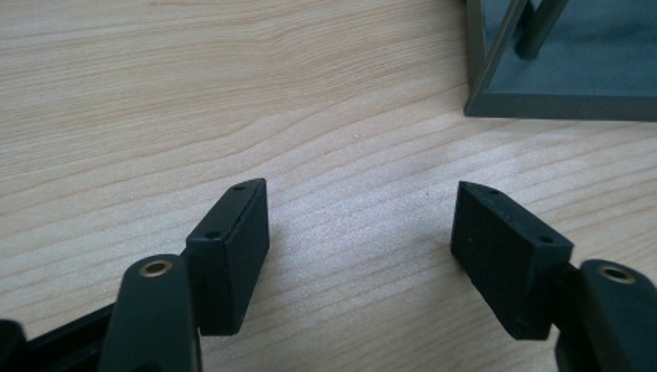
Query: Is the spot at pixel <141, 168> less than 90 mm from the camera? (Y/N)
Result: N.
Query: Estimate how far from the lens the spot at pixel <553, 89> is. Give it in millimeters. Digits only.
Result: 124
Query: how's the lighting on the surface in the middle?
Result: it's lit fairly softly, with a pale, slightly bright patch around the middle.
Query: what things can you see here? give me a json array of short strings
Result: ["wood-grain surface", "dark object with a raised rim", "black gripper fingers"]
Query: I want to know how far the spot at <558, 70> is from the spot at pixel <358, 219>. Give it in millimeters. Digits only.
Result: 95
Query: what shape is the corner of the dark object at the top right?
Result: it's an angular, roughly square corner with straight edges.
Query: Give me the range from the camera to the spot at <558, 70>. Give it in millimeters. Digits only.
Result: 126
